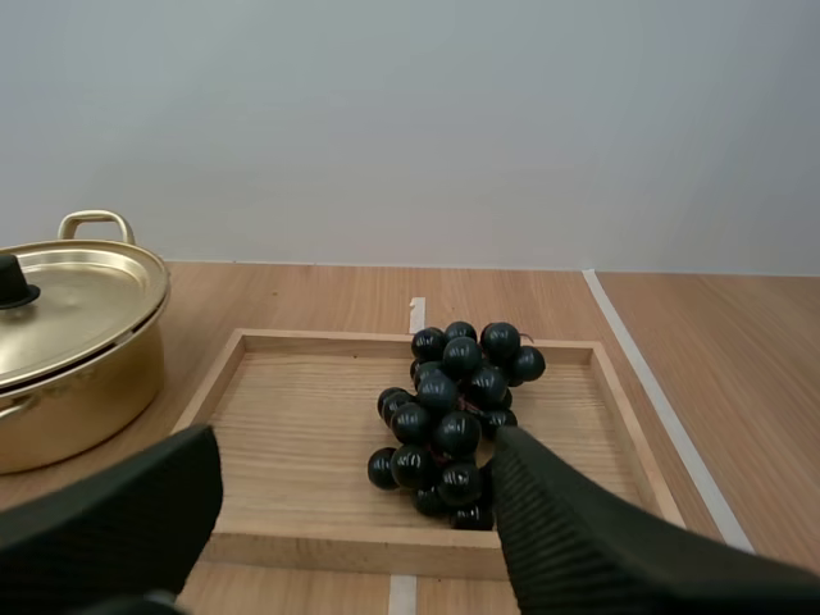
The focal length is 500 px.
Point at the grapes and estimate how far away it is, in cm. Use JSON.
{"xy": [451, 417], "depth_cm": 23.3}
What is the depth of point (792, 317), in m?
0.419
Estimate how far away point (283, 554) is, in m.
0.226
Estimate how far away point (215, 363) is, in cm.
32.5
